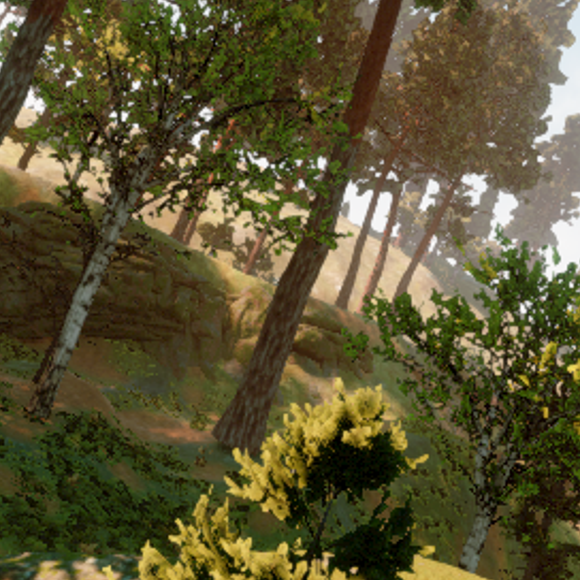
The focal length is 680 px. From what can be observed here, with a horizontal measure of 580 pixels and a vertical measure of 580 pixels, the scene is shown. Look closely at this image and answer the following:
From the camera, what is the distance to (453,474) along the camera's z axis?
34.1 m

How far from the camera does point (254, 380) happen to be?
2912 cm

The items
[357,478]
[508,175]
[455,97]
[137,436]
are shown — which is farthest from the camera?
[508,175]

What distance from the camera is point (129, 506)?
63.9 ft

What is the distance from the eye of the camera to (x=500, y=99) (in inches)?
2578

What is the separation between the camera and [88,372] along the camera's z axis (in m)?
35.2

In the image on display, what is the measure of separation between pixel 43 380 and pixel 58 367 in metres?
0.60

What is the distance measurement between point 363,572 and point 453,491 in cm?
2850

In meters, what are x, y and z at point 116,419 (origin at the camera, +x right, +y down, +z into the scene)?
(-6.89, 4.78, 27.39)

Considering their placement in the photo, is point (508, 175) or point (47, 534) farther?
point (508, 175)

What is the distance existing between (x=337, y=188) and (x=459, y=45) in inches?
1319

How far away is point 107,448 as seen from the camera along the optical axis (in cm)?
2231

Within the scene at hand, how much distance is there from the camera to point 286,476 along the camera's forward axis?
7.25 m

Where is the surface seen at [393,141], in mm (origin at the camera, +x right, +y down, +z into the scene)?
(8484, -12728, 56582)

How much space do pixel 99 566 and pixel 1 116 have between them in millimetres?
10994

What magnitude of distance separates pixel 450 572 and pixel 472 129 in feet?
197

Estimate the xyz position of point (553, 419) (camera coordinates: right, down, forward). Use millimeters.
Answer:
(6145, 2834, 17557)

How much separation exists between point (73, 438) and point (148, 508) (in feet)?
9.97

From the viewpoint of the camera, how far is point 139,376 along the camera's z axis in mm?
36914

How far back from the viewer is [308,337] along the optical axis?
4324 centimetres

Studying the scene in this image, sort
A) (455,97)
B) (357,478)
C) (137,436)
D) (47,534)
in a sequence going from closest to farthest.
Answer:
(357,478), (47,534), (137,436), (455,97)
